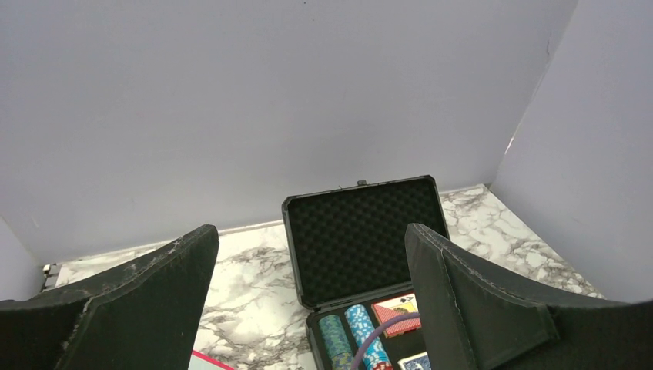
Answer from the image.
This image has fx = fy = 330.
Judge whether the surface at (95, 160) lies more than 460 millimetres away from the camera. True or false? true
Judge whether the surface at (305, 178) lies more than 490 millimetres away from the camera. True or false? true
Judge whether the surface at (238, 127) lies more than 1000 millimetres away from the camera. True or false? false
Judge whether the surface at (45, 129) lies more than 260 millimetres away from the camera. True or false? true
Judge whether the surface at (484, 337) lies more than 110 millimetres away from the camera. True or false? false
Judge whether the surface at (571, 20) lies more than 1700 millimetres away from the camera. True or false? false
